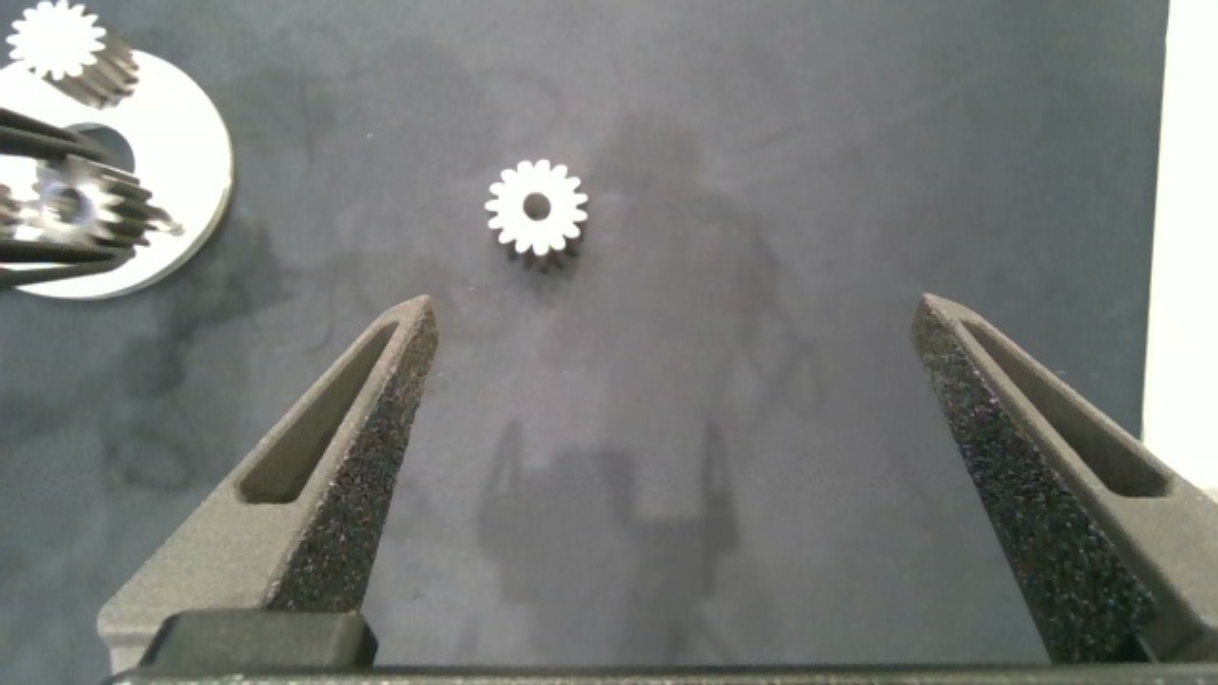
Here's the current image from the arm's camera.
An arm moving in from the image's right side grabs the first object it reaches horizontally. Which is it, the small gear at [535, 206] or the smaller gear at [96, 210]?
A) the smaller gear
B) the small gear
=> B
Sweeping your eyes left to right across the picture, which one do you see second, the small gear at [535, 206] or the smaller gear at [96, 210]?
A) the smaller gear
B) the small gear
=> B
